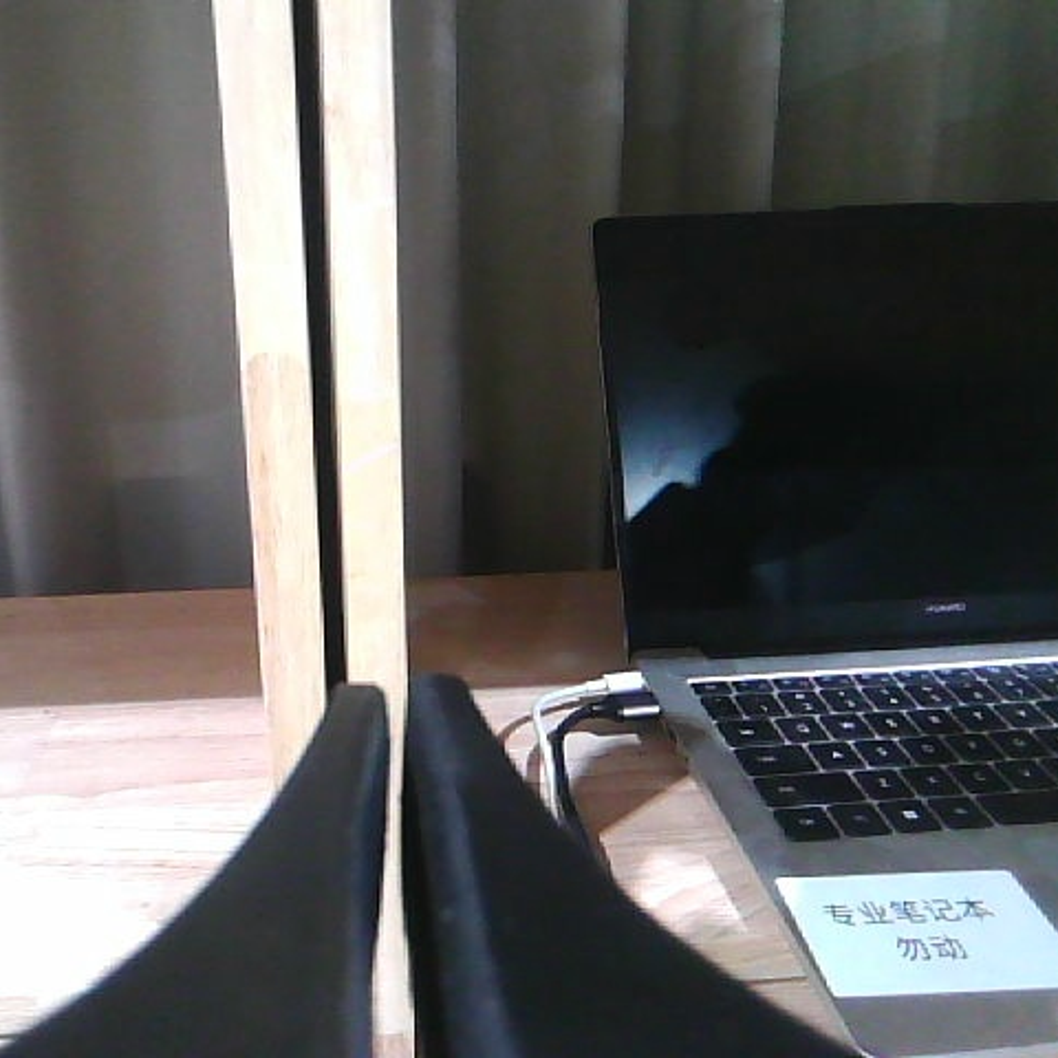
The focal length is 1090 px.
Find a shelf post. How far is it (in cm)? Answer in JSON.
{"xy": [276, 331], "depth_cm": 27.4}
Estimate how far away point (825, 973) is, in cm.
32.2
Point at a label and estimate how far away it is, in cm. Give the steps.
Location: (933, 931)
Endpoints: (801, 938), (1056, 929)
Span in pixels = sqrt((1056 - 801)**2 + (938 - 929)**2) = 255 px
True span ~ 7.9 cm
Distance = focal length * true span / span in pixels = 1090 * 7.9 / 255 = 33.8 cm
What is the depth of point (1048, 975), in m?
0.320
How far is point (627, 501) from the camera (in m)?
0.509
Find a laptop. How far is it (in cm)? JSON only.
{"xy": [865, 441], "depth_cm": 51.7}
